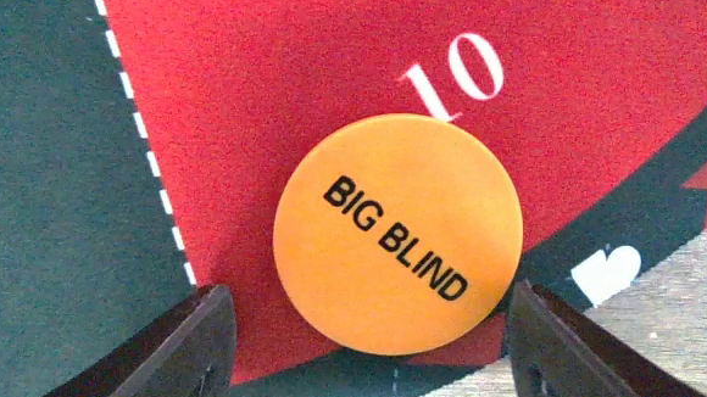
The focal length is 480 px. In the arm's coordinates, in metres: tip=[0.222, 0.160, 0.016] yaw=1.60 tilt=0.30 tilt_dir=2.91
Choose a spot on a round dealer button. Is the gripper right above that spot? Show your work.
Round dealer button: at (397, 218)
Going straight down, the gripper lands at: (372, 314)
Offset right in the image ~ 0.004 m
Offset up in the image ~ 0.021 m
Image right, in the arm's axes = (cos(yaw), sin(yaw)) = (cos(1.60), sin(1.60)) = (-0.029, 1.000)
Image up, in the arm's axes = (-sin(yaw), cos(yaw)) = (-1.000, -0.029)
Move = offset right * image right + offset up * image up = 0.004 * (-0.029, 1.000) + 0.021 * (-1.000, -0.029) = (-0.021, 0.003) m
Target = tip + move = (0.222, 0.160) + (-0.021, 0.003) = (0.201, 0.163) m
Length of the move = sqrt((-0.021)**2 + 0.003**2) = 0.021 m
Lined up (within 0.02 m)? 0.021 >= 0.02, so no
